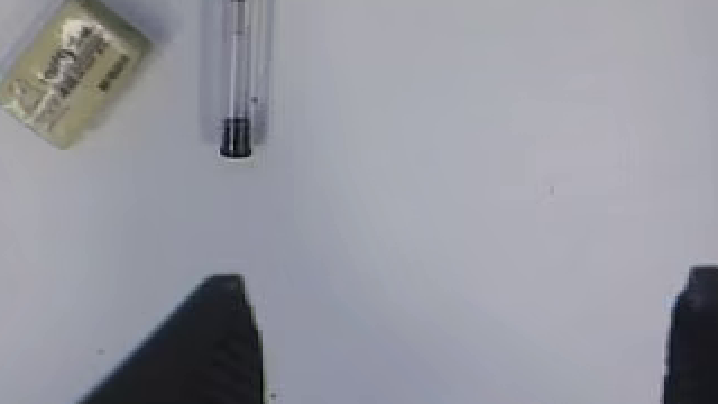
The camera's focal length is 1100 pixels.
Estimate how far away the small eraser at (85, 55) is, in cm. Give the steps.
Actual span: about 3.4 cm
Endpoints: (30, 127), (117, 15)
Span in the image = sqrt((117 - 30)^2 + (127 - 15)^2) = 142 px
Distance = focal length * actual span / span in the image = 1100 * 3.4 / 142 = 26.3 cm
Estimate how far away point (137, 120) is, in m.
0.277
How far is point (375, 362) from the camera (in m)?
0.293
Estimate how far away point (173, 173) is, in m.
0.280
